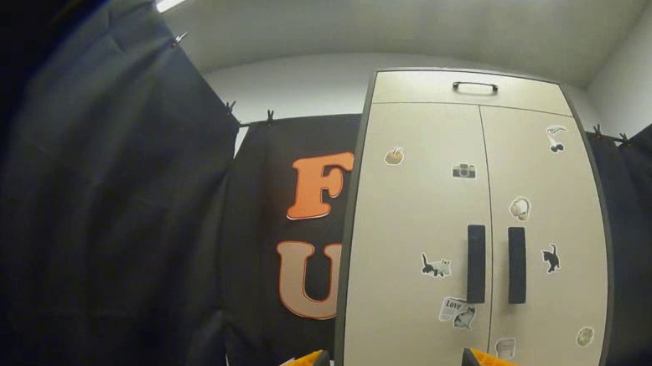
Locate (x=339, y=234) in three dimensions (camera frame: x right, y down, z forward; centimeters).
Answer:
(4.9, 21.5, 98.4)

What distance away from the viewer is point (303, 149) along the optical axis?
116.4 cm

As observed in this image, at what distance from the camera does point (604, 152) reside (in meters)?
0.765

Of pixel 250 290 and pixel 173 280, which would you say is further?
pixel 250 290

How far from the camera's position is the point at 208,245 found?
0.923m

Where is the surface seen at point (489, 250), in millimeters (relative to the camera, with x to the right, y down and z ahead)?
(273, 126, 375)

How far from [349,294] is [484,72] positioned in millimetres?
727

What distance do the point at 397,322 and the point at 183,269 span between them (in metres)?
0.737

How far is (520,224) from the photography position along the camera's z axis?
1.241 ft

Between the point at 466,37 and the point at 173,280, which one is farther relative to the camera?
the point at 466,37

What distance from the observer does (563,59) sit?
1225 millimetres

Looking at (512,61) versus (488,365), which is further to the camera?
(512,61)

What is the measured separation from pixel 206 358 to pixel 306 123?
1168 millimetres

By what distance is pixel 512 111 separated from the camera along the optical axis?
0.505 metres

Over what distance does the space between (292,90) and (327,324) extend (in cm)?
150.5

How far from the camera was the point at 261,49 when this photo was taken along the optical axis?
1808 mm

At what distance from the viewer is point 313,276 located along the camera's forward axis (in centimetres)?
95.4

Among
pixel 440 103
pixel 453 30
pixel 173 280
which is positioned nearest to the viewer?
pixel 440 103

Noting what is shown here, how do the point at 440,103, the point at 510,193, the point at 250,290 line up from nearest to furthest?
the point at 510,193 → the point at 440,103 → the point at 250,290

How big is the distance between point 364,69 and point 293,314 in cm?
162.5

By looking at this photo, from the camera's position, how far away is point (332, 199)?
1040mm

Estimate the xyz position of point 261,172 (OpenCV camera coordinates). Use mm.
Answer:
(-285, -56, 1166)

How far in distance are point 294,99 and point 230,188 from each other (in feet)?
2.675
